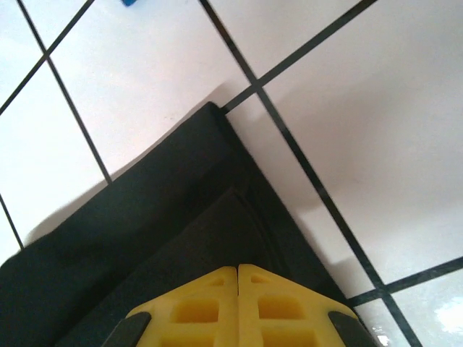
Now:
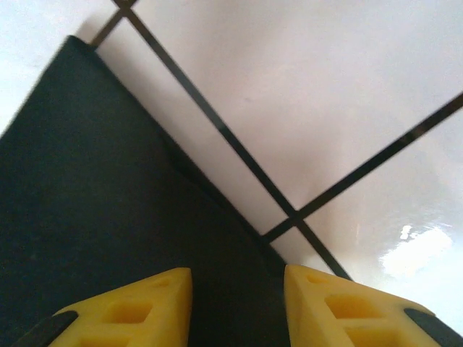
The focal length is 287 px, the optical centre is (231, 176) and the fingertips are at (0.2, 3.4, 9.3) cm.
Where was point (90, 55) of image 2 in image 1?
[220, 117]
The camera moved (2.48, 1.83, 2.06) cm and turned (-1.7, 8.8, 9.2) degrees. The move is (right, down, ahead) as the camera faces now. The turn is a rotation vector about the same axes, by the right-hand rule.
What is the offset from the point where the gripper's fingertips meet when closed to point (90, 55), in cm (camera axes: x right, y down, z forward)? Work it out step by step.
Match in image 1: (220, 117)
Lens distortion: small
With the camera's turn undone = (220, 117) rotated by (1.7, -8.8, -9.2) degrees = (165, 113)
Disparity in x = 165 - 90 = 75 px
Pixels from centre = 165 - 231 = -66 px
Depth = (focal length * move right - pixels from centre * move ahead) / disparity = (287 * 2.48 - (-66) * 2.06) / 75 = (711.76 - (-135.96)) / 75 = 847.72 / 75 = 11.3 cm
Right of the camera = (x - centre x) * depth / focal length = (90 - 231) * 11.3 / 287 = -5.6 cm
Down from the camera = (y - centre y) * depth / focal length = (55 - 176) * 11.3 / 287 = -4.8 cm
Offset = (right, down, depth) - fingertips = (-5.6, -4.8, 11.3) - (0.2, 3.4, 9.3) = (-5.8, -8.2, 2.0) cm
Would the fingertips close on that exact spot? no
